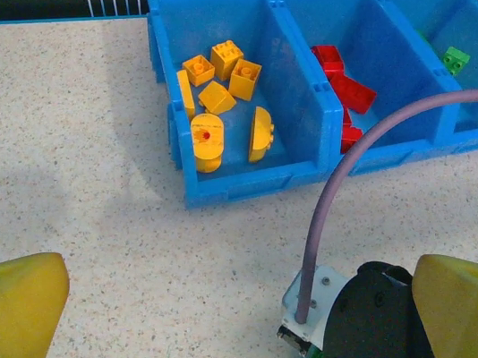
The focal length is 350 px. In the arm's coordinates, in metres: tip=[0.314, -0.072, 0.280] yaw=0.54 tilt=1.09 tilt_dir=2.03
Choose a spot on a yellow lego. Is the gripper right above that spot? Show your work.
Yellow lego: at (207, 125)
Going straight down, the gripper lands at: (192, 351)
Error right in the image ≈ -0.002 m
Error up in the image ≈ 0.225 m
Image right, in the arm's axes = (cos(yaw), sin(yaw)) = (cos(0.54), sin(0.54)) = (0.858, 0.514)
Image up, in the arm's axes = (-sin(yaw), cos(yaw)) = (-0.514, 0.858)
Move = error right * image right + error up * image up = -0.002 * (0.858, 0.514) + 0.225 * (-0.514, 0.858) = (-0.117, 0.192) m
Goal = tip + move = (0.314, -0.072) + (-0.117, 0.192) = (0.197, 0.120) m
Length of the move = sqrt((-0.117)^2 + 0.192^2) = 0.225 m
Lined up (within 0.02 m)? 0.225 >= 0.02, so no
